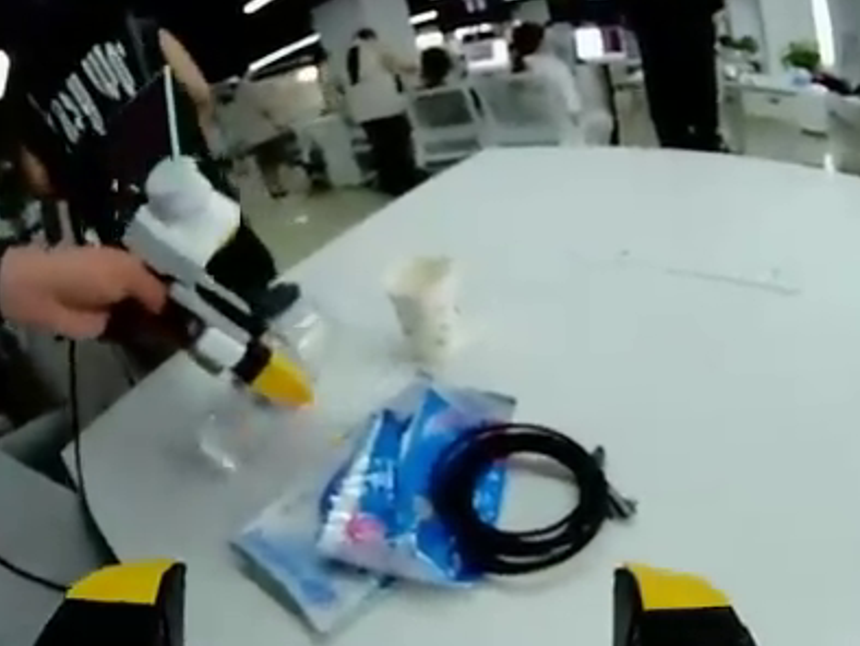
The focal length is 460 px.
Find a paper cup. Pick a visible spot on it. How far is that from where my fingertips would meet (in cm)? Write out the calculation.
Where the fingertips would meet: at (424, 540), depth ≈ 12.8 cm
Paper cup: at (422, 284), depth ≈ 43.0 cm
Ahead = object depth − fingertip depth = 43.0 − 12.8 = 30.2 cm
Right of the fingertips ≈ 2.3 cm
Down from the fingertips ≈ -11.8 cm
Straight-line distance = √(ahead² + right² + down²) = √(30.2² + 2.3² + (-11.8)²) = 32.5 cm
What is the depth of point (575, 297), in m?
0.466
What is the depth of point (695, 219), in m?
0.539
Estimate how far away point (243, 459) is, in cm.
40.1
